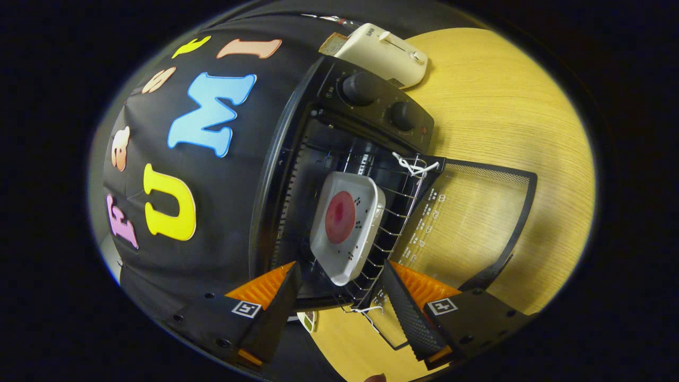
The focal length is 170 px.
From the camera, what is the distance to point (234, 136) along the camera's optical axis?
0.47 m

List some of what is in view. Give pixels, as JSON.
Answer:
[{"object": "wooden table", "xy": [493, 105]}]

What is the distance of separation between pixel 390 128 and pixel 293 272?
6.90 inches

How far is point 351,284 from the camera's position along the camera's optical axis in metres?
0.20

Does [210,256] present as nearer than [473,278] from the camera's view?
No

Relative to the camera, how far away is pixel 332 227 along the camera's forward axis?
240 mm

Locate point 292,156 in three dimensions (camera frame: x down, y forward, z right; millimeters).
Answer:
(-31, 120, -38)

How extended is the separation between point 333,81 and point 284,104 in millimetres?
539

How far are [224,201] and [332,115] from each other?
56.1cm

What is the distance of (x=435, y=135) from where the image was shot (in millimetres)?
201

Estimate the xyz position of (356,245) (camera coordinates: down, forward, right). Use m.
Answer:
(0.067, 0.184, 0.013)

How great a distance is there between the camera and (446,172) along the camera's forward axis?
18.1 centimetres

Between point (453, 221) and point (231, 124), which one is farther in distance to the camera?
point (231, 124)

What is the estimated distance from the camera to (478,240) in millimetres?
131

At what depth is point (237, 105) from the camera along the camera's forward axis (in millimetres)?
440

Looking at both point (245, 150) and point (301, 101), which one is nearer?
point (301, 101)

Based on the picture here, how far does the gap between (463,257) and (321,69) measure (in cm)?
25.1

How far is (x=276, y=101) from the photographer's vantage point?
50.8 centimetres
